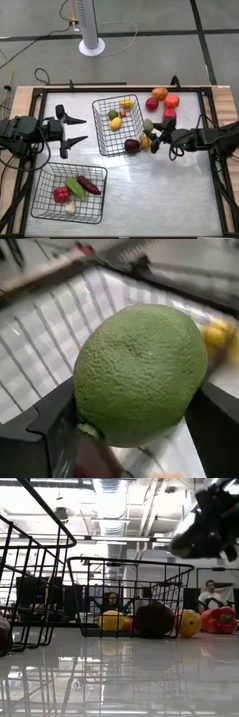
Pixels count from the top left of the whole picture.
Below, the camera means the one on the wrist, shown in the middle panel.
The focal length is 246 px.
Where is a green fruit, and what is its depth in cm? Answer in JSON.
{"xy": [139, 371], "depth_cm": 8.5}
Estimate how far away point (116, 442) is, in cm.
9.2
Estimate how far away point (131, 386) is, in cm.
8.4
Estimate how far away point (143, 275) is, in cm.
57.9
